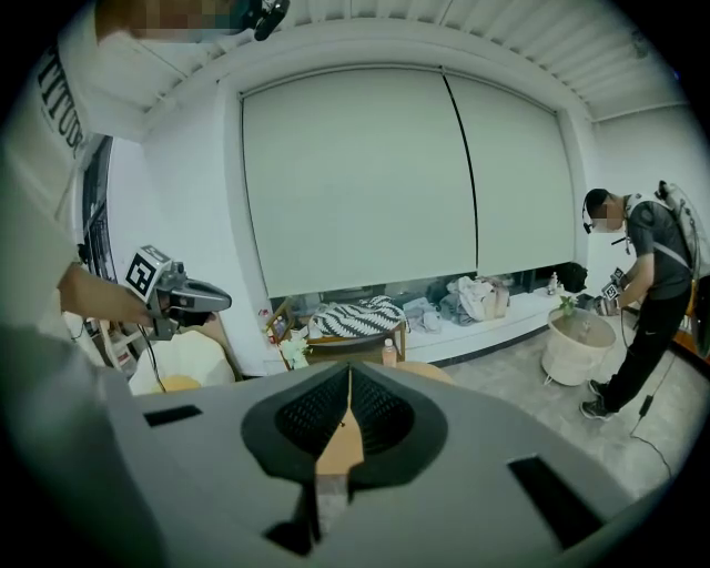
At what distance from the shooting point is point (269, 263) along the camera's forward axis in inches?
49.34

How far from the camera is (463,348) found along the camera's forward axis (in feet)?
3.897

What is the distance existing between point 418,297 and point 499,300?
0.674 meters

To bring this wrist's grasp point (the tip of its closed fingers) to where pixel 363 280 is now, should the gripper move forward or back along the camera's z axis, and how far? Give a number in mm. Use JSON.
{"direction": "forward", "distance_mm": 1149}

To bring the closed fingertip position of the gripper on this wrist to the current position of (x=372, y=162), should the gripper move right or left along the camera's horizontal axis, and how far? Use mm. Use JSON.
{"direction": "right", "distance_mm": 147}

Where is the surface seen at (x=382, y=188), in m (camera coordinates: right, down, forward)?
(0.210, -0.652, 1.075)

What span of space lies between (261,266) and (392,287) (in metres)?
1.146

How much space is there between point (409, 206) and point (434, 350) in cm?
110.0

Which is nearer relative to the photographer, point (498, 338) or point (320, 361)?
point (320, 361)

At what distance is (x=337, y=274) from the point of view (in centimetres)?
125.0

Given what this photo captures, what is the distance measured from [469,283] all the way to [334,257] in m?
1.085

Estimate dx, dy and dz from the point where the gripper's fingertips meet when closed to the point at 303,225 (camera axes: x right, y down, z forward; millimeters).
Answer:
(-348, -458, 1057)

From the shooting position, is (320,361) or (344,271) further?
(344,271)

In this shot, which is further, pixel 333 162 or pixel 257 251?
pixel 257 251

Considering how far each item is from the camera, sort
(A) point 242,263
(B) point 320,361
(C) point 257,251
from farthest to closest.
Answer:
1. (C) point 257,251
2. (A) point 242,263
3. (B) point 320,361

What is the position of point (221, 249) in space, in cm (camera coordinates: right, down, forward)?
(-93.5, -23.1, 101.2)

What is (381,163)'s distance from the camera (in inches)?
40.46

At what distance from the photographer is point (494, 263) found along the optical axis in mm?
1188

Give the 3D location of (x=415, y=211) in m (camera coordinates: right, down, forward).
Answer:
(0.453, -0.502, 1.109)

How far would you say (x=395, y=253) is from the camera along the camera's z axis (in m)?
1.194

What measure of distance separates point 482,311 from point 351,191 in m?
1.306

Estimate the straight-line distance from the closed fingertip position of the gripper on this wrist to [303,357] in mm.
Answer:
648

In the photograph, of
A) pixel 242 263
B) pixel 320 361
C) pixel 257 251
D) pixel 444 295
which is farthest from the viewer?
pixel 444 295

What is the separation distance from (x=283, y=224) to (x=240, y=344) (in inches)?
42.01

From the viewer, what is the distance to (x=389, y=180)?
1.058 metres

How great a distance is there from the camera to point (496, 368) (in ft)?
3.417

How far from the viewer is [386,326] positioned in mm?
782
